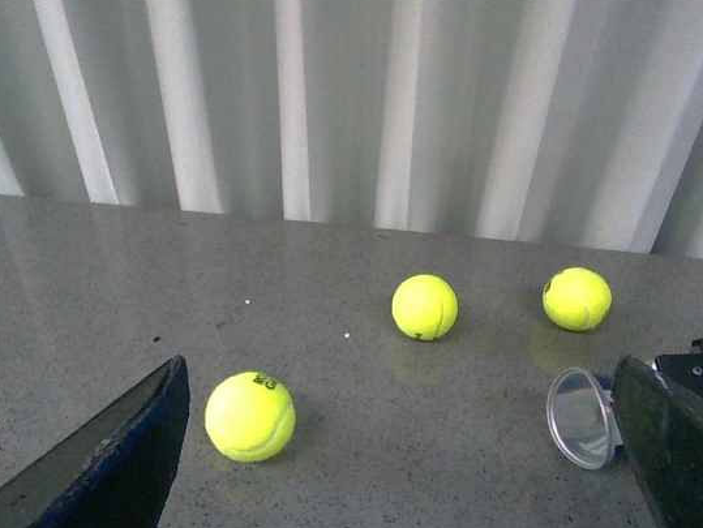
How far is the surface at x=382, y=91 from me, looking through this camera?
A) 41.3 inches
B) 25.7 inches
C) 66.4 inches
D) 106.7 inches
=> B)
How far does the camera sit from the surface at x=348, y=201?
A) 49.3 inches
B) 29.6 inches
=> B)
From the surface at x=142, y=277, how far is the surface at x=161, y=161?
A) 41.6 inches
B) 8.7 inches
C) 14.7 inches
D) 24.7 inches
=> B)
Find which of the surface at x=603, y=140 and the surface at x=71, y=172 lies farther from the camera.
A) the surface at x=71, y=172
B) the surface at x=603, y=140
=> A)
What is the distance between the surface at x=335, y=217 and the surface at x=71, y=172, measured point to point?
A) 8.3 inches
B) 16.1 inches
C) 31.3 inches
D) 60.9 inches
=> B)
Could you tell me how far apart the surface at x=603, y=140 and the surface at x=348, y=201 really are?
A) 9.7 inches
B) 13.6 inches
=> B)
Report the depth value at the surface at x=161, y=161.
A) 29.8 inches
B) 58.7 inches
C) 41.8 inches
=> A)
